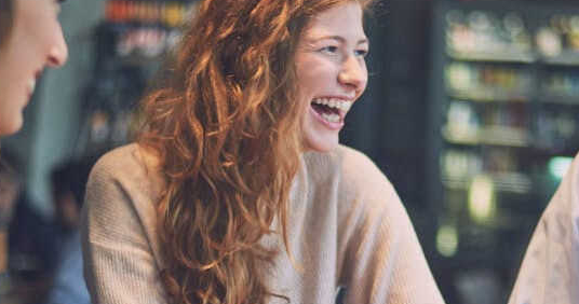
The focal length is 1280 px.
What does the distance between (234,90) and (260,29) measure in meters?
0.10

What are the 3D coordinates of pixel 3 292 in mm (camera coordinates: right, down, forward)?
(-1119, 552, 4993)

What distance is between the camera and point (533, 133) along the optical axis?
897 cm

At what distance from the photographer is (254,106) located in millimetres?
1902

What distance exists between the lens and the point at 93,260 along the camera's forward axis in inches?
73.2

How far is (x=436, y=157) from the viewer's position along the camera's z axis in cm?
906

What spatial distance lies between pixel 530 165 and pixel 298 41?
7.16m

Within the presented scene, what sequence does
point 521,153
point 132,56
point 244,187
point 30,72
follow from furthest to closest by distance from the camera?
1. point 521,153
2. point 132,56
3. point 244,187
4. point 30,72

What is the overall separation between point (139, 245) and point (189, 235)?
0.24 feet

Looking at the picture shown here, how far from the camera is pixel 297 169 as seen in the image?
1.97 m

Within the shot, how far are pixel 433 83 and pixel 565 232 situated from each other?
7065mm

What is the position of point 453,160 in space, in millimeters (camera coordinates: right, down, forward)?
(1176, 58, 9178)

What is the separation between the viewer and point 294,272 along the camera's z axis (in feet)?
6.46

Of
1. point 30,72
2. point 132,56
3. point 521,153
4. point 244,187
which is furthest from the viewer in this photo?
point 521,153

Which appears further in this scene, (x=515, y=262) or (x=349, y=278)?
(x=515, y=262)

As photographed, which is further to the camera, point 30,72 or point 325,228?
point 325,228

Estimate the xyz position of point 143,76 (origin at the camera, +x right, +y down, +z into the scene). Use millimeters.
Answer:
(-896, -466, 7848)

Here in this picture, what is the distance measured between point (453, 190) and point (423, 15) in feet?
4.56

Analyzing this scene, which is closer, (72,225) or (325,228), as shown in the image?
(325,228)

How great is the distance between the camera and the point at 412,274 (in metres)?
1.99

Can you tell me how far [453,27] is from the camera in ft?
30.1

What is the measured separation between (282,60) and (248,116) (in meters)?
0.10

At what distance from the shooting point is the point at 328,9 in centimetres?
194
